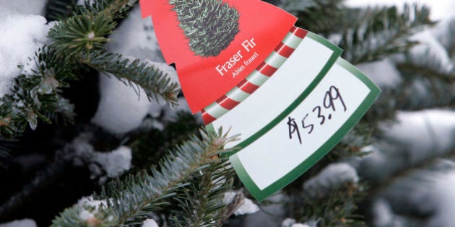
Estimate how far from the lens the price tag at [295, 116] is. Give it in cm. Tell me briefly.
The depth of the price tag at [295, 116] is 35.4 centimeters.
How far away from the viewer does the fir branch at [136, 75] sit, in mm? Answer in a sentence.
The range from the camera to the fir branch at [136, 75] is 341 millimeters.
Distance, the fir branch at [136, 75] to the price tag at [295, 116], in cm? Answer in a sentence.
A string stretched from the fir branch at [136, 75] to the price tag at [295, 116] would measure 8.7 centimeters.
